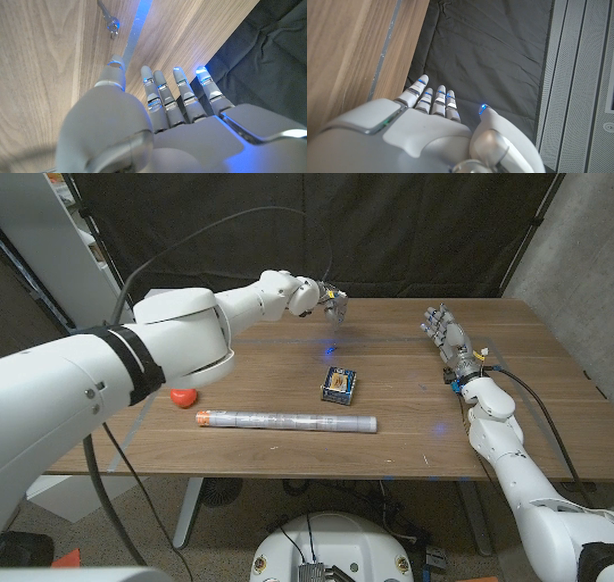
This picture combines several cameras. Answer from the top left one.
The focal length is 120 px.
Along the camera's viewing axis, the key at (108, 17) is 0.173 metres out.
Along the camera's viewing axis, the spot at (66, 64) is 0.191 metres out.
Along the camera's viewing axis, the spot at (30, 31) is 0.147 metres out.
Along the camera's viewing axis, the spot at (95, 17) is 0.167 metres out.
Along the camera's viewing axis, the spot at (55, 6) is 0.143 metres out.
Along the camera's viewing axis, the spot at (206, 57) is 0.359 metres out.
